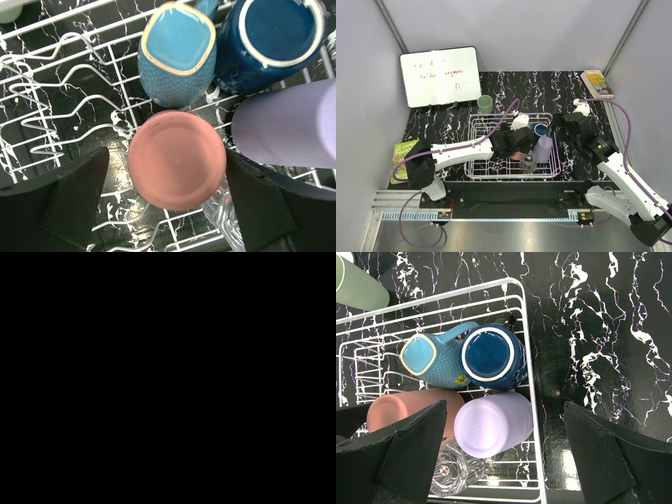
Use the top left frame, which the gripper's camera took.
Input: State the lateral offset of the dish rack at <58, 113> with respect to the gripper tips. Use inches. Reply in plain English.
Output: That's 5.9 inches left.
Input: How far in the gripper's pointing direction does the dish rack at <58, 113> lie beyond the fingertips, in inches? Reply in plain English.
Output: That'd be 4.4 inches.
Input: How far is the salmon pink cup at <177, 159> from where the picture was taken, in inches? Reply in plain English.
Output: Roughly 4.8 inches.
